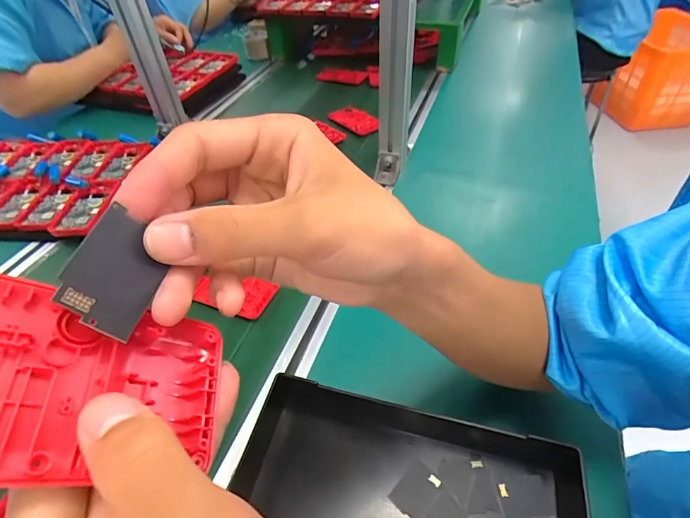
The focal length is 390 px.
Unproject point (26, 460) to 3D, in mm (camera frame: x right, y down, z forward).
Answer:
(-89, 57, 111)

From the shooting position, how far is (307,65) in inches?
40.82

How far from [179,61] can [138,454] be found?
106.5cm

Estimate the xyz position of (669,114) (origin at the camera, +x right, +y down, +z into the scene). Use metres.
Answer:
(1.752, -0.782, 2.128)

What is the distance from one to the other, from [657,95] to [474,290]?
2.601 meters

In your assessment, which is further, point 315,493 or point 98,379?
point 315,493

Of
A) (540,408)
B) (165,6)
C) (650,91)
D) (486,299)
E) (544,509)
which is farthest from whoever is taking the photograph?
(650,91)

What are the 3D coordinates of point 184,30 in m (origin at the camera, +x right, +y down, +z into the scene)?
(-0.409, -0.583, 1.004)

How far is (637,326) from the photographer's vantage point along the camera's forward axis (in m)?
0.254

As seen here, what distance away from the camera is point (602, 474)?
0.354 metres

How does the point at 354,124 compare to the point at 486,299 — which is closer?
the point at 486,299

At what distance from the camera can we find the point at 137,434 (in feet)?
0.375

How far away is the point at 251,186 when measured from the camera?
0.196 metres

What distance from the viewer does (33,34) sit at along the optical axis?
2.737ft

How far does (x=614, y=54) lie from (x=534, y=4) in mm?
431

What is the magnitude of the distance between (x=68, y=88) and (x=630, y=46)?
1947 millimetres

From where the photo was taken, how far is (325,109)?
106.8cm

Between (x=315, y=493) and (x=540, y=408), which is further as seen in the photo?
(x=540, y=408)

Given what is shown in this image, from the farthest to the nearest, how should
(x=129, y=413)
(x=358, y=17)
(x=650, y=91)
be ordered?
1. (x=650, y=91)
2. (x=358, y=17)
3. (x=129, y=413)

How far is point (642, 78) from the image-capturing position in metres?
2.116

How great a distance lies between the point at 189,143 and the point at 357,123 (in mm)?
682

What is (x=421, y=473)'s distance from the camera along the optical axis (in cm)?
34.0

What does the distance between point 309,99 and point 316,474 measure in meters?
0.932
